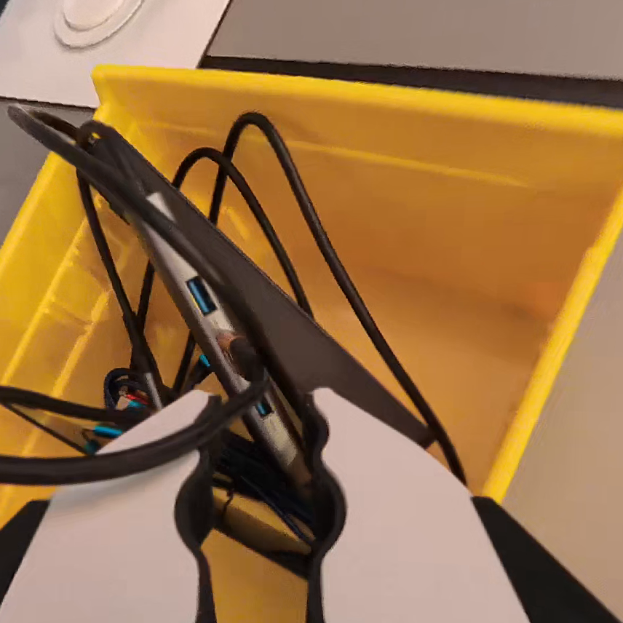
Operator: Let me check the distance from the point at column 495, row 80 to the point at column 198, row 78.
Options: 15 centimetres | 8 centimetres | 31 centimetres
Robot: 15 centimetres
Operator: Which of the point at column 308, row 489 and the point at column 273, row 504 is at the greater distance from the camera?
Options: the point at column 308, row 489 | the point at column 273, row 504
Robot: the point at column 273, row 504
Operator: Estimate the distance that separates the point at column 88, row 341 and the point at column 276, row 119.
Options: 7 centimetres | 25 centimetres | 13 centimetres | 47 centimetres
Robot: 13 centimetres
